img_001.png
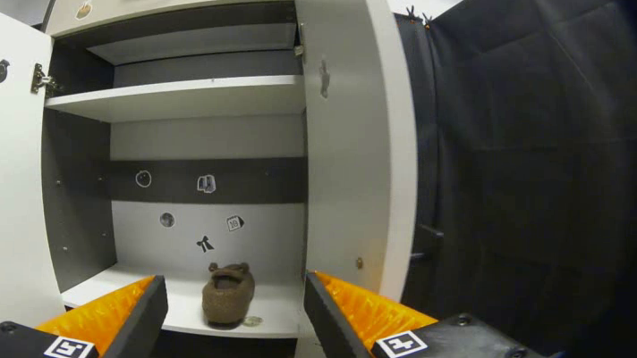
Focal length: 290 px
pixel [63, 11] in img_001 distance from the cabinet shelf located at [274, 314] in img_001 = 30.6 inches
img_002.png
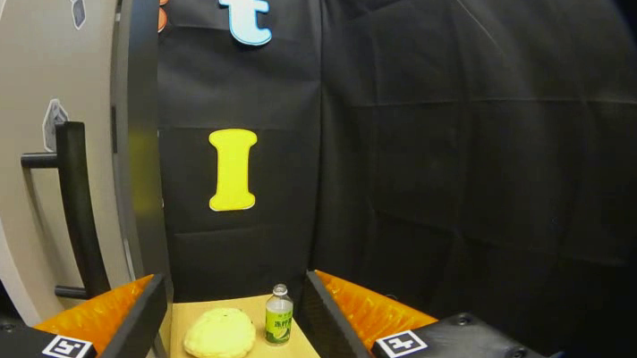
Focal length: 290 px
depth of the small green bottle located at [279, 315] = 24.2 inches
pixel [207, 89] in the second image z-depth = 35.5 inches
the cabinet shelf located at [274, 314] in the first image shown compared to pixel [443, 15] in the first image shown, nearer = The cabinet shelf located at [274, 314] in the first image shown
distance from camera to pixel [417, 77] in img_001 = 44.8 inches
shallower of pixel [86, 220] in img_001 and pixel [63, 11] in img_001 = Pixel [63, 11] in img_001
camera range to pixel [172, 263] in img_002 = 37.2 inches
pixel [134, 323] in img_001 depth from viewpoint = 3.2 inches
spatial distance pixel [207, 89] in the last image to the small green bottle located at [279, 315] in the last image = 33.0 inches
